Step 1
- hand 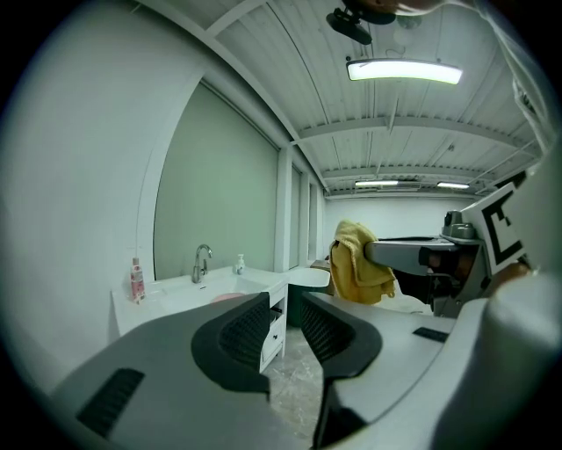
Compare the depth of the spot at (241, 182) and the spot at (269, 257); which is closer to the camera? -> the spot at (241, 182)
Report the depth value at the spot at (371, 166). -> approximately 2.64 m
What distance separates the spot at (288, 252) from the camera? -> approximately 2.05 m
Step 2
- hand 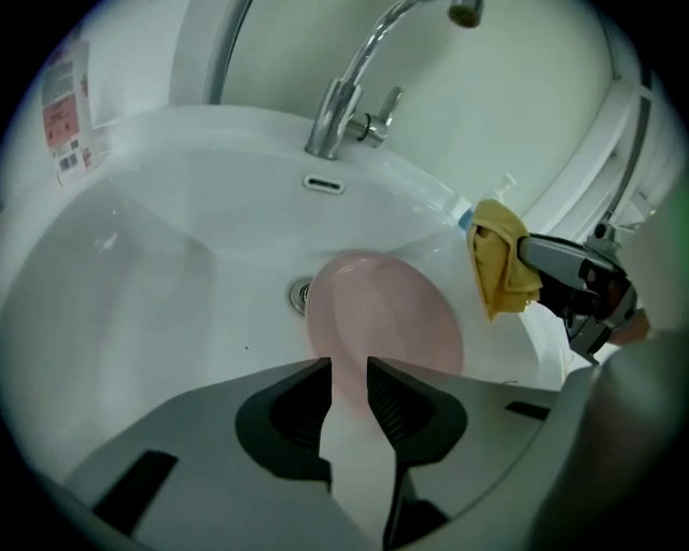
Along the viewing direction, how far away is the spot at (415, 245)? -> approximately 0.31 m
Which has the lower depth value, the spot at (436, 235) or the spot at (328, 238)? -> the spot at (328, 238)
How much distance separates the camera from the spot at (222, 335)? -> approximately 0.15 m
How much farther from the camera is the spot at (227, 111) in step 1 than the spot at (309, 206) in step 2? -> 0.99 m
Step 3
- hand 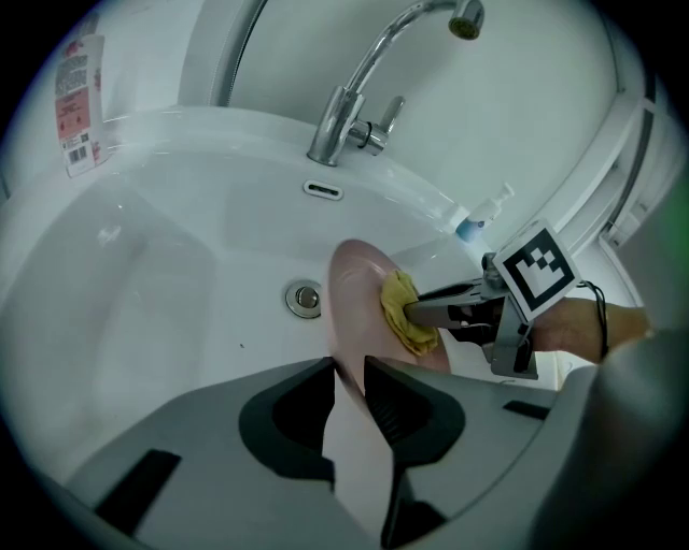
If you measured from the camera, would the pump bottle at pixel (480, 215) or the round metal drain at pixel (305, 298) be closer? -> the round metal drain
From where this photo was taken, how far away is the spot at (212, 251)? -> approximately 0.19 m
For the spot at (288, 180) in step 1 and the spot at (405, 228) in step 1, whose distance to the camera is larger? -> the spot at (405, 228) in step 1
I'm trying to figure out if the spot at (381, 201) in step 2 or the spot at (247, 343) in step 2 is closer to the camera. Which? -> the spot at (247, 343) in step 2
